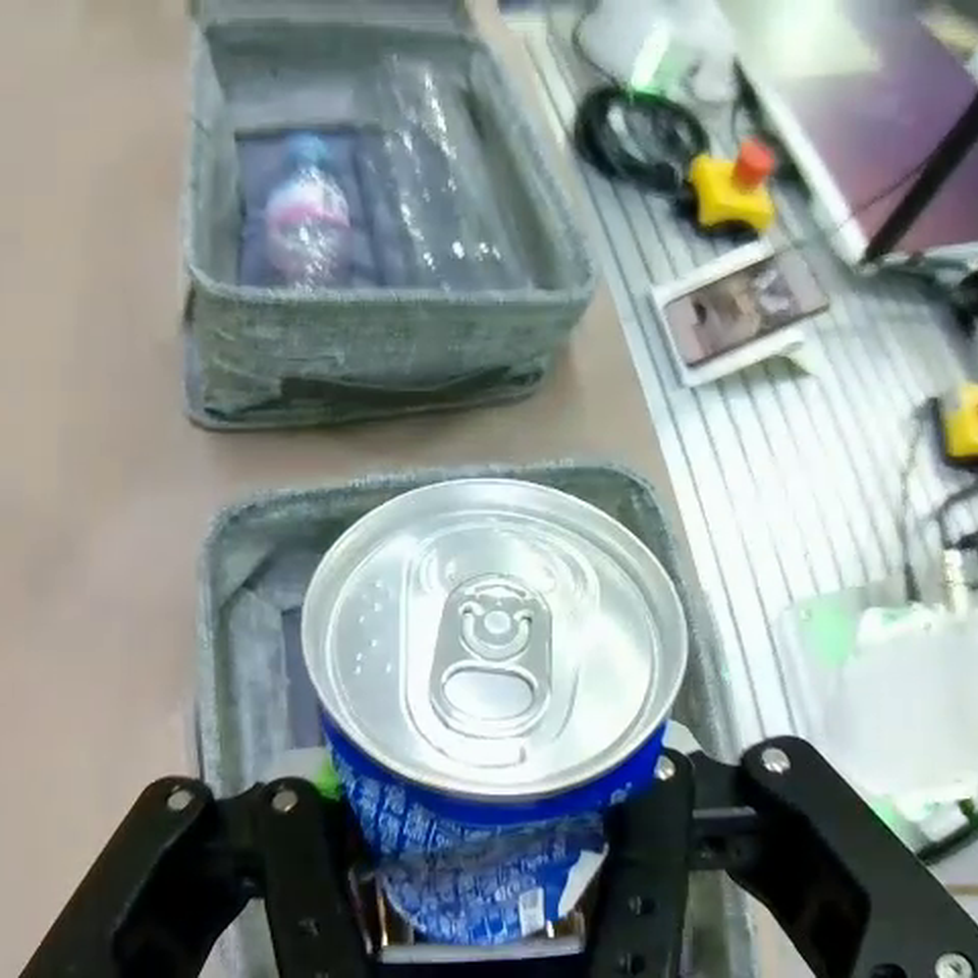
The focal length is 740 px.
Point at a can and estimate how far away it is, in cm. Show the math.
Pixel: (496, 632)
Edge pixels: (332, 755), (684, 647)
Size in pixels = sqrt((684 - 332)^2 + (755 - 647)^2) = 368 px
Physical size ≈ 5.1 cm
Distance = focal length * physical size / size in pixels = 740 * 5.1 / 368 = 10.3 cm
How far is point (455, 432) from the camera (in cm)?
44.0
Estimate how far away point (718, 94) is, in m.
0.804
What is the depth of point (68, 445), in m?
0.404
